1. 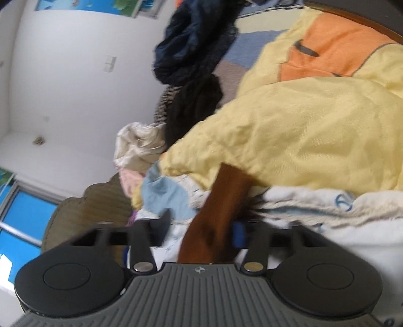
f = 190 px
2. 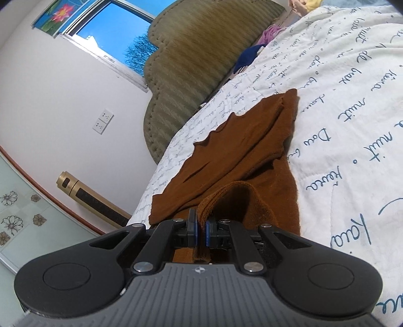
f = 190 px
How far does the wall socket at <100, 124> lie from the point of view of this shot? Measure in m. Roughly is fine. ~1.2 metres
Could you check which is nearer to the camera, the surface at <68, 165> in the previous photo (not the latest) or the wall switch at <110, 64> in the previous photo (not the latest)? the wall switch at <110, 64> in the previous photo (not the latest)
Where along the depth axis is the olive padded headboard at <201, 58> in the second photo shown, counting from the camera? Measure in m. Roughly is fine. ~1.3 metres
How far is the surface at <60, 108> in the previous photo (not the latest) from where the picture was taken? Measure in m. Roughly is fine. ~1.7 metres
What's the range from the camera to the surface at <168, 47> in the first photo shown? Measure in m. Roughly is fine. ~0.5 metres
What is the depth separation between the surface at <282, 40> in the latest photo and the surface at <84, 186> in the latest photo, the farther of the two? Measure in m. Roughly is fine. ~0.6 metres
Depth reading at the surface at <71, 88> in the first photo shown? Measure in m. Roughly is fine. ~1.6 metres
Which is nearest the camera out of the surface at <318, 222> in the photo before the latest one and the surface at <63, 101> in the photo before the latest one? the surface at <318, 222> in the photo before the latest one
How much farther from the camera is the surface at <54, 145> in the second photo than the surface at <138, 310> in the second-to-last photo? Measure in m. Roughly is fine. 1.1 metres
